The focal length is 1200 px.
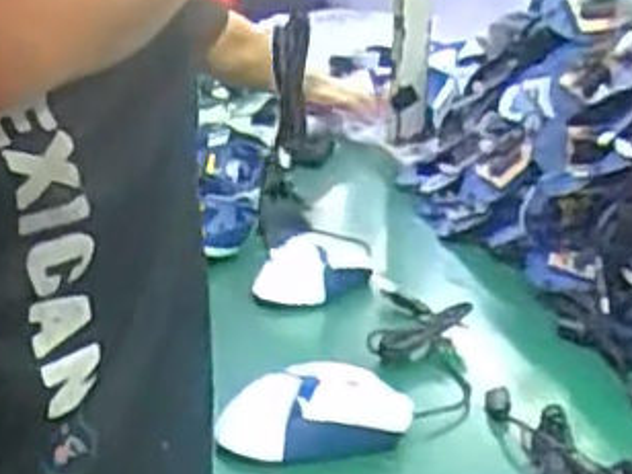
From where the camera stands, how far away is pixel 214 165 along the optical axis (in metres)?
1.53

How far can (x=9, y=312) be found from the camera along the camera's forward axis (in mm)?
548

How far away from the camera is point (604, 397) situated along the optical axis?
898 millimetres

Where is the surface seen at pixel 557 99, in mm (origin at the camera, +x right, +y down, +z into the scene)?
(247, -142, 1302)

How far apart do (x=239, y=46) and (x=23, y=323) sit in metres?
1.11

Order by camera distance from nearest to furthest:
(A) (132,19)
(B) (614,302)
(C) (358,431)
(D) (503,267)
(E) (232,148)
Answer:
(A) (132,19), (C) (358,431), (B) (614,302), (D) (503,267), (E) (232,148)

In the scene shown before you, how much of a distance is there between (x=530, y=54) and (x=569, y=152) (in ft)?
0.75

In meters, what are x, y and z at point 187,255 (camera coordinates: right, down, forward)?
(-0.078, 0.011, 0.725)

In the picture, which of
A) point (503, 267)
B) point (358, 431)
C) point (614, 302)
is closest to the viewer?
point (358, 431)

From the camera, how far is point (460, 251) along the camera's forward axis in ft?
4.18

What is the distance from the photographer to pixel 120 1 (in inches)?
16.36

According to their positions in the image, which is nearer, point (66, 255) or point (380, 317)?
point (66, 255)

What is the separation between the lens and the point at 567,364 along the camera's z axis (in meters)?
0.96

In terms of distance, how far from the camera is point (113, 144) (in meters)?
0.66

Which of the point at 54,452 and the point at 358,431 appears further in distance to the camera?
the point at 358,431

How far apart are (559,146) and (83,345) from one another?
80.8 cm

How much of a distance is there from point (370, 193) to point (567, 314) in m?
0.58

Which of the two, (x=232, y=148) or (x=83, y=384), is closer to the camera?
(x=83, y=384)

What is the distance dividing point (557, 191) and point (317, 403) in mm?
478

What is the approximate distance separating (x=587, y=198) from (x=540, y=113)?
206 millimetres

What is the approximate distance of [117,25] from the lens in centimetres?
41.6

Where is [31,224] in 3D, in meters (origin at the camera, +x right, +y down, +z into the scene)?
(-0.131, -0.006, 0.545)

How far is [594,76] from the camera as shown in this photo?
133.2cm
